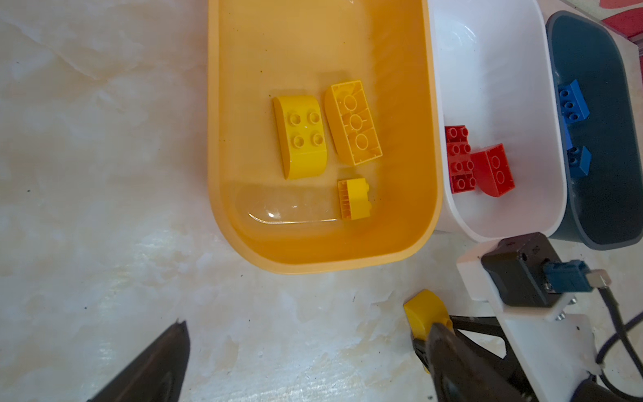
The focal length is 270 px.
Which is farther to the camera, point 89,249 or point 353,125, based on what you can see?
point 353,125

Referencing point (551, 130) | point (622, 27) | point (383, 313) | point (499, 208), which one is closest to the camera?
point (383, 313)

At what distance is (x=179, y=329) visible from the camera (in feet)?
0.297

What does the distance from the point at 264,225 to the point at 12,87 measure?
0.176 m

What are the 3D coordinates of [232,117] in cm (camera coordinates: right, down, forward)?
(-7.0, -6.1, 20.4)

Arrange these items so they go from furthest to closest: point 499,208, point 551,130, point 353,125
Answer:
point 499,208 > point 551,130 > point 353,125

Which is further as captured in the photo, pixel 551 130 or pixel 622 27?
pixel 622 27

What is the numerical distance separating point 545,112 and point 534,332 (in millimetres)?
213

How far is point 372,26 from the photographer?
0.256 meters

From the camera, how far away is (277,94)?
222 millimetres

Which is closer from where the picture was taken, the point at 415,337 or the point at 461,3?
the point at 415,337

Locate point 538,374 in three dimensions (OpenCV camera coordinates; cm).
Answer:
(12.8, 9.5, 17.7)

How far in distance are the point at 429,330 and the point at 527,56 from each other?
11.11 inches

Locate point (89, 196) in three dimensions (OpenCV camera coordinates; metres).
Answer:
(-0.149, -0.003, 0.168)

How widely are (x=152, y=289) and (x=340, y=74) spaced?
8.67 inches

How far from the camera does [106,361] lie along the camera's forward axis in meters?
0.170

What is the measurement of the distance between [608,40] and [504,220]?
0.267 metres

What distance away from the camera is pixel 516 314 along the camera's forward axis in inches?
6.72

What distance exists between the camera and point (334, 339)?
23.7 cm

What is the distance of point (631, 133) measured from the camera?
35.1 centimetres

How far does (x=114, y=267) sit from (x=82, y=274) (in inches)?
0.67

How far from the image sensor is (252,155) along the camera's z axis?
21.0 centimetres

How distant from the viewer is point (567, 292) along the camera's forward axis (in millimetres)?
162
